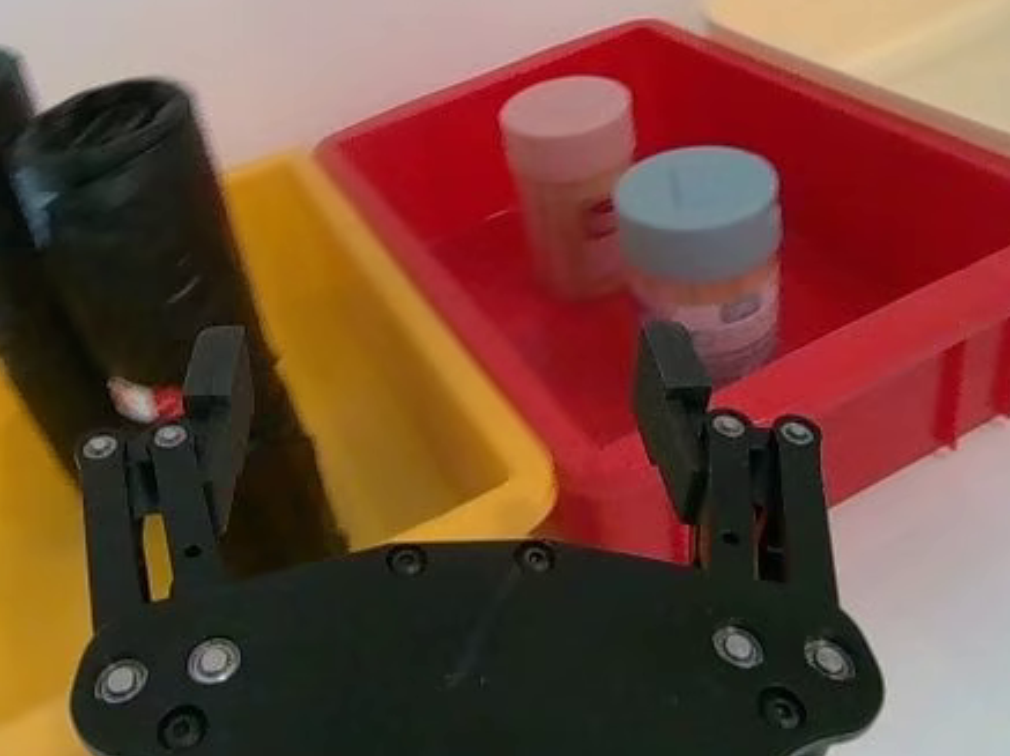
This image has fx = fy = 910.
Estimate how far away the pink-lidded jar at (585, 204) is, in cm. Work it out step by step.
Real size ≈ 9.7 cm
Edge pixels: (558, 80), (605, 292)
Apparent size = √((605 − 558)² + (292 − 80)²) = 217 px
Distance from the camera = focal length × real size ÷ apparent size = 910 × 9.7 ÷ 217 = 40.7 cm
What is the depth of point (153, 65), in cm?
44.7
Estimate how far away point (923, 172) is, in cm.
34.5
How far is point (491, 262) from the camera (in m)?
0.455
